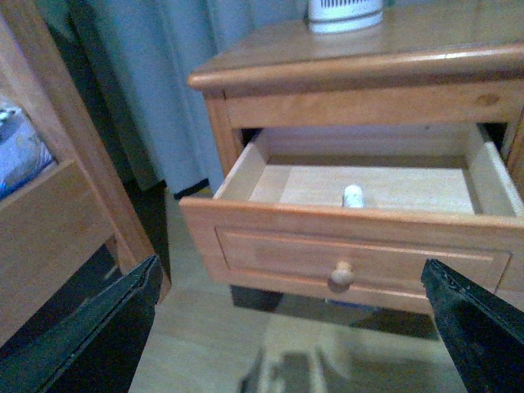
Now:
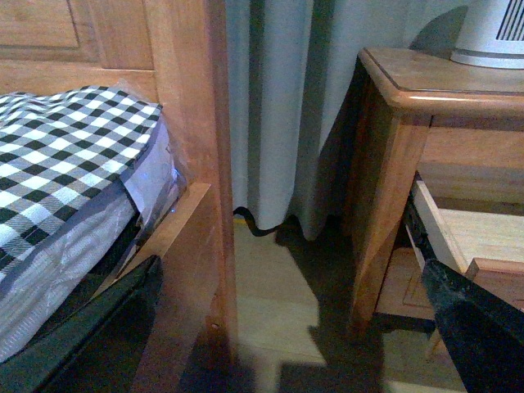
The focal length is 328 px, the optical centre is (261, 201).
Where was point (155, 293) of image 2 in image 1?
on the gripper
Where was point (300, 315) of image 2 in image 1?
hidden
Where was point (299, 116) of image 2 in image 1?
hidden
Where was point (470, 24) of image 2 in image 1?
out of view
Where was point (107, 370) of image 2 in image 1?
on the gripper
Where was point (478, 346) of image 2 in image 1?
on the gripper
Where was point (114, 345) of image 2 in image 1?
on the gripper
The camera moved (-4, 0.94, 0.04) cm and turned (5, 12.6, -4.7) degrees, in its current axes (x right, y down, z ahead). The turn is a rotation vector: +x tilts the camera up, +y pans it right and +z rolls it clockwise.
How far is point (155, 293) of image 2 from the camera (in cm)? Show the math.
Same point in image 1: it moves with the camera, so can't triangulate
Depth by eye ≈ 9.7 cm
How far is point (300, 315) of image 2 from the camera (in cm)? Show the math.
Same point in image 1: hidden, so can't triangulate
Depth by eye ≈ 69.5 cm
